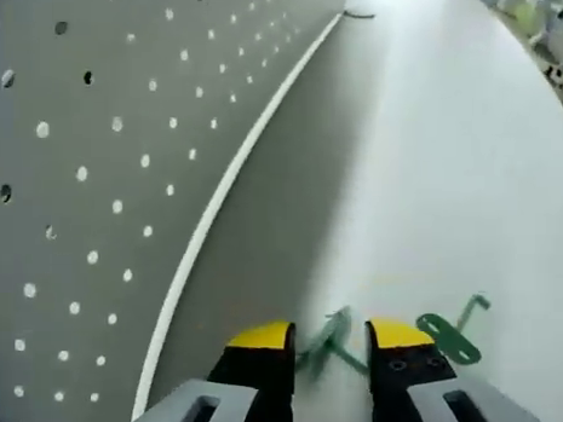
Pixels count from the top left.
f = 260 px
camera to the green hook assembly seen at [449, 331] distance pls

That's 10.9 cm.

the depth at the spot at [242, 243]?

Roughly 16.8 cm.

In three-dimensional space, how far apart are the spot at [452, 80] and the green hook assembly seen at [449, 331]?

It's about 26.3 cm.

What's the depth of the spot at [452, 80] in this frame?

It's about 21.6 cm away.

